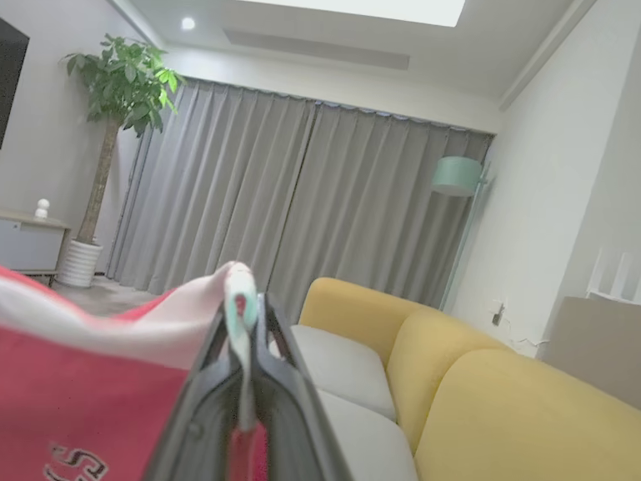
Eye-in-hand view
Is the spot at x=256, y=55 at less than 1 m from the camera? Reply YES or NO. NO.
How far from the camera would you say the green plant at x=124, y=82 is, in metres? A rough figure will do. 2.9 m.
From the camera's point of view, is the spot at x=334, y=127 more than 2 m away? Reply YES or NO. YES.
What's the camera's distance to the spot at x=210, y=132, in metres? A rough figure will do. 3.7 m.
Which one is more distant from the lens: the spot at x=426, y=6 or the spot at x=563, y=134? The spot at x=426, y=6.
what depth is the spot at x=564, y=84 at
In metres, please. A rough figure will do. 2.1 m.
